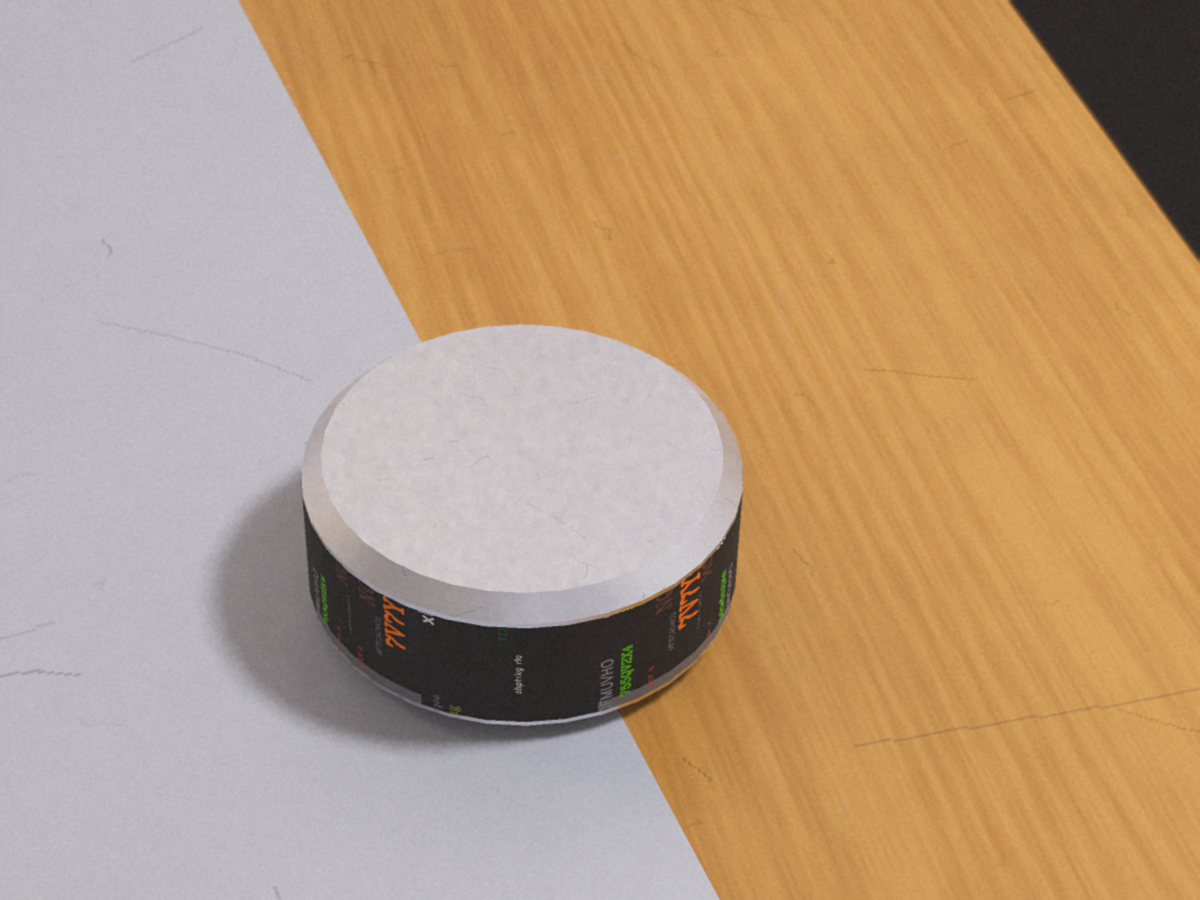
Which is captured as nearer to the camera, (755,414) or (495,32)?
(755,414)

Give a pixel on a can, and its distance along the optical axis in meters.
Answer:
[522, 524], 0.474 meters

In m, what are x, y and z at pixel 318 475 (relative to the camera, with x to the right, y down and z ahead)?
(-0.053, 0.005, 0.484)

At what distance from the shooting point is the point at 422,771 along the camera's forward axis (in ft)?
1.556

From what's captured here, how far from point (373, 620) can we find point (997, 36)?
28.0 centimetres

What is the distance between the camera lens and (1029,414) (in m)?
0.554

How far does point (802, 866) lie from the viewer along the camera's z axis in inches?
18.09

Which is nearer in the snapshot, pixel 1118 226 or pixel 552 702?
pixel 552 702

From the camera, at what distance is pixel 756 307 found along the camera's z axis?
580mm

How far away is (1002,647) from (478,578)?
0.359 feet

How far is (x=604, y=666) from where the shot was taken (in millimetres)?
472

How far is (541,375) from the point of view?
0.506 meters

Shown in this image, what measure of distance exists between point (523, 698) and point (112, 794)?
7.7 centimetres

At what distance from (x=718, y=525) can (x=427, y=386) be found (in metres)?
0.067

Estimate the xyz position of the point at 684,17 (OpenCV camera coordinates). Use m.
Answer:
(0.022, -0.114, 0.671)

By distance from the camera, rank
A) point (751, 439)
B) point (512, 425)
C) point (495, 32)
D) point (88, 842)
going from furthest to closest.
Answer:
point (495, 32)
point (751, 439)
point (512, 425)
point (88, 842)

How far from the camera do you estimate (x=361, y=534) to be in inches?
18.53

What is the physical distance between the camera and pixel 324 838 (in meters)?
0.462
